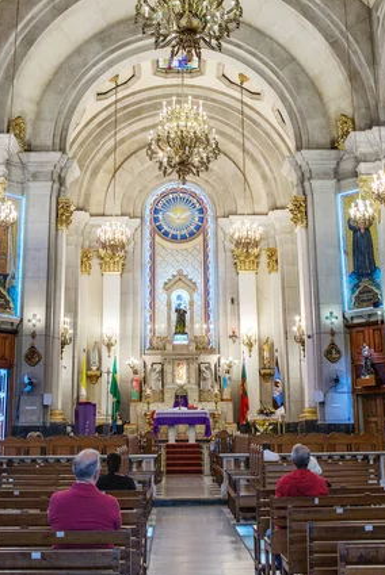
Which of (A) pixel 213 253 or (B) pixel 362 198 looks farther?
(A) pixel 213 253

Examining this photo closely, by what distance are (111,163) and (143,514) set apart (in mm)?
21997

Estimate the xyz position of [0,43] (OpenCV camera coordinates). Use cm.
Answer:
(-481, -611, 1757)

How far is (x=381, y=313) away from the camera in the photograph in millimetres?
18148

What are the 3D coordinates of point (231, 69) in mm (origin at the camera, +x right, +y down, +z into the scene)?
(1297, -7307, 23679)

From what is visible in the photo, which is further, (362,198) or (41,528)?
(362,198)

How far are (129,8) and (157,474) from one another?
12.3 m

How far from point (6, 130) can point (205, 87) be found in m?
10.1

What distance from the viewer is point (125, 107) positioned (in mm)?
25993

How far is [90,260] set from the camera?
26183 mm

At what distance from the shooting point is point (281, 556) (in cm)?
634

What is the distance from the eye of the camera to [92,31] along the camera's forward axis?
19.5 metres

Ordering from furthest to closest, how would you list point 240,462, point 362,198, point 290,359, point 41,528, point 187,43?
point 290,359
point 362,198
point 240,462
point 187,43
point 41,528

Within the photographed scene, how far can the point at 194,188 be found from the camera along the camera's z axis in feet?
92.9

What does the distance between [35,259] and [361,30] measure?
1021cm

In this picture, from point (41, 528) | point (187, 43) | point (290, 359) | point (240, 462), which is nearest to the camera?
point (41, 528)

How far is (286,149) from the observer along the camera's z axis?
2507 cm

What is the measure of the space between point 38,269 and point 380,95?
966 centimetres

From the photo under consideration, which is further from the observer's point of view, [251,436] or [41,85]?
[41,85]

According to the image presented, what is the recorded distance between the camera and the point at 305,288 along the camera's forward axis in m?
19.6

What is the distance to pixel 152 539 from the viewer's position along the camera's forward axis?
945cm

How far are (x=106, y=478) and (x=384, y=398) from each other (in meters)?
12.7

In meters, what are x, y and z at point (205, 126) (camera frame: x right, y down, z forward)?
(0.29, -3.60, 15.83)
